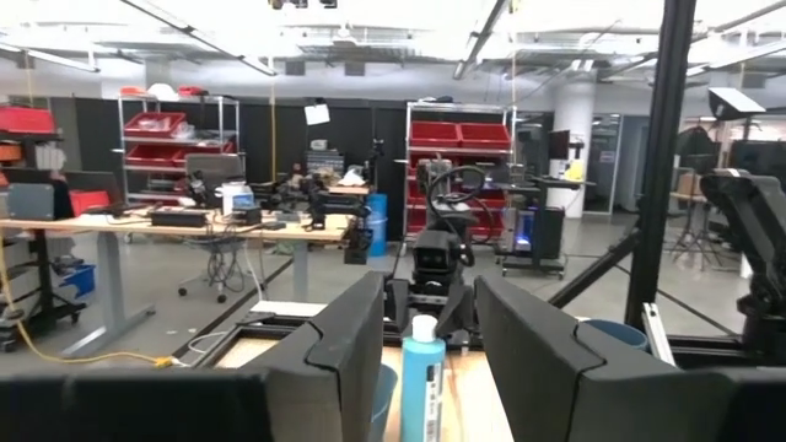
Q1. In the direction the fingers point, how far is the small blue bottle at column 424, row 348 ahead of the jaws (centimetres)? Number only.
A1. 27.6

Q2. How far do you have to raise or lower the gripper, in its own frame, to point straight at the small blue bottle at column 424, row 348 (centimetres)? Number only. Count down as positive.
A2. 22.7

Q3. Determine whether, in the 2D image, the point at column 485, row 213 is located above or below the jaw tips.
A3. above

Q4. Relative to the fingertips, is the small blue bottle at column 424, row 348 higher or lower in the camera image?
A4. lower

